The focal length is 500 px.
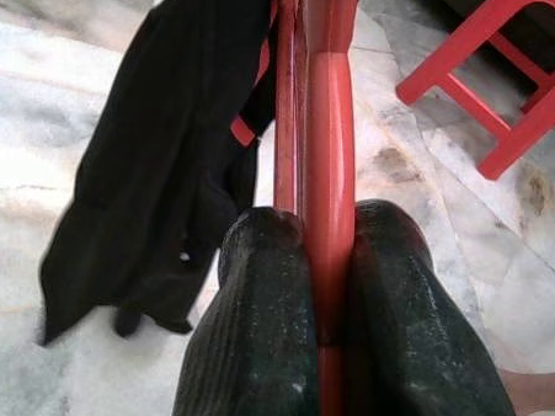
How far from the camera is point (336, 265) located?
7.7 cm

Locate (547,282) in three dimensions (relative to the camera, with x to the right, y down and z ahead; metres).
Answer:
(0.633, 0.174, 1.154)

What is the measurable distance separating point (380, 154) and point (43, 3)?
2.564 ft

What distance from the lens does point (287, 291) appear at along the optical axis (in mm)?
68

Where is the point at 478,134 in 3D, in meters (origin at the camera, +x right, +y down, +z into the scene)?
(0.537, -0.196, 1.311)

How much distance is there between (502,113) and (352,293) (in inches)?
57.78

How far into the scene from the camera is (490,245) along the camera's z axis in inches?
44.92

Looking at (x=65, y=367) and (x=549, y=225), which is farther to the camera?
(x=549, y=225)

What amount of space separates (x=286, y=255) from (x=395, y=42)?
4.579ft

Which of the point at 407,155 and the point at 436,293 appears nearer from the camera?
the point at 436,293

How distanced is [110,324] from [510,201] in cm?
98.4

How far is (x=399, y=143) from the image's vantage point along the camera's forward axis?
3.894 ft

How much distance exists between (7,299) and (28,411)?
16.0cm

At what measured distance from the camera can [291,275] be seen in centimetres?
7.2

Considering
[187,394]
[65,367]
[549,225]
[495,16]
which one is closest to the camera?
[187,394]

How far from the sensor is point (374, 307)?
0.211 feet

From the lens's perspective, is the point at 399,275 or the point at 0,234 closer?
the point at 399,275

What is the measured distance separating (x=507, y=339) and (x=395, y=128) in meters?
0.534

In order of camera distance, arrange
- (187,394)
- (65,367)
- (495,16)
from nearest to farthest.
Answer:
(187,394), (65,367), (495,16)

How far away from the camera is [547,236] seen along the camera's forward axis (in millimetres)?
1228

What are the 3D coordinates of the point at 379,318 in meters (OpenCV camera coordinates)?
(0.013, 0.014, 0.062)

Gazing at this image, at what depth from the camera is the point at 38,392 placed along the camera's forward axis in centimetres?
69.1

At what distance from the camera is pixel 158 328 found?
0.785 metres
